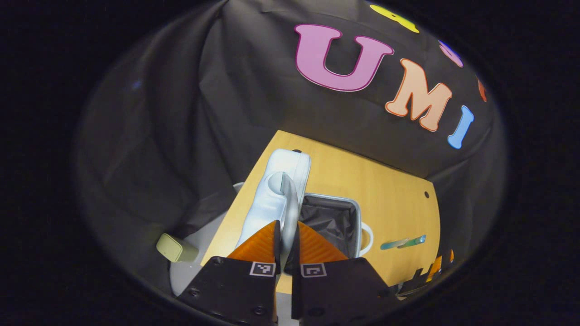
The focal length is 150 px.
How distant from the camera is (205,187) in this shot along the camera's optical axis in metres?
0.817

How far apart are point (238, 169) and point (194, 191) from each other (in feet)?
1.271

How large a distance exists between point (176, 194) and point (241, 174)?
0.565 metres

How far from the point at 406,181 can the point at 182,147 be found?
119.0 cm

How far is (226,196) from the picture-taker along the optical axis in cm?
101.4

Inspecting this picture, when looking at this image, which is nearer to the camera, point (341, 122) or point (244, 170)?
point (341, 122)

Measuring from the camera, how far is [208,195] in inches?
34.10

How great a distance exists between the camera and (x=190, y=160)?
25.00 inches

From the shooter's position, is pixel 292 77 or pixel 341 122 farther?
pixel 341 122

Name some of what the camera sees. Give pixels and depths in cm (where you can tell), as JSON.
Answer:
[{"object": "bottle", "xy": [416, 240]}, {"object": "teal tube", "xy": [392, 245], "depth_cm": 34.3}]

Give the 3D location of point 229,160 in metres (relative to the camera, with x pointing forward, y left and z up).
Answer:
(0.932, 0.408, 0.045)

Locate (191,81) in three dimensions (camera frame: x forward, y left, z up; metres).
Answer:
(0.427, 0.438, 0.428)

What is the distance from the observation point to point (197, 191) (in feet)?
2.518

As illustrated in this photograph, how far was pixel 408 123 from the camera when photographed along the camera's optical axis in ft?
1.440

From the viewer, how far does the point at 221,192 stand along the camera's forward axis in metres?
0.963

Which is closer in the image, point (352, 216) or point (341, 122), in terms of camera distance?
point (352, 216)

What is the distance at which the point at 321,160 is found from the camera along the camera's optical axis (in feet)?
2.111

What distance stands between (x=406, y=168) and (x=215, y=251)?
99.3 centimetres
